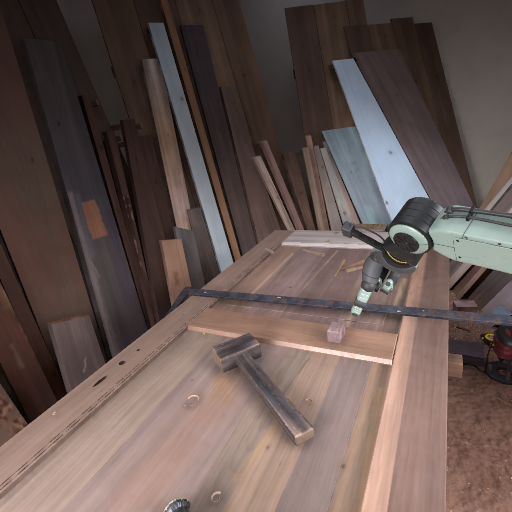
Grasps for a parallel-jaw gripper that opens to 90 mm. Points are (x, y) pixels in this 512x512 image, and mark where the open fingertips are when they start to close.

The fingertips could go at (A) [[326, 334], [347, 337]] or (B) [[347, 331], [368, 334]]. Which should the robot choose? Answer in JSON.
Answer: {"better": "A", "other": "finger_hits_object"}

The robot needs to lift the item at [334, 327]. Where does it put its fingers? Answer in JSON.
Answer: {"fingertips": [[324, 333], [350, 338]]}

